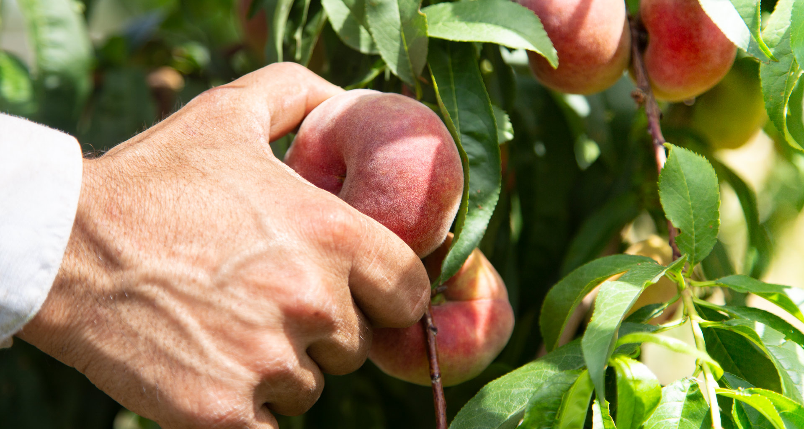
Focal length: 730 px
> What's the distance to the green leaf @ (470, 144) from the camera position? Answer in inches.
Close to 10.8 in.
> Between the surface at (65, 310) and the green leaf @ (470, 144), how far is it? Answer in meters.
They're about 0.150 m apart.
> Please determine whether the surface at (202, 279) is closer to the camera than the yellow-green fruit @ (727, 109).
Yes.
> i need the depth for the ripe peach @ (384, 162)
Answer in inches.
The ripe peach @ (384, 162) sits about 9.7 in away.
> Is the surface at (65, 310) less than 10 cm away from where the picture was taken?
No.
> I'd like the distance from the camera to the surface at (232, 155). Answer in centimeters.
Looks like 24.6 cm.
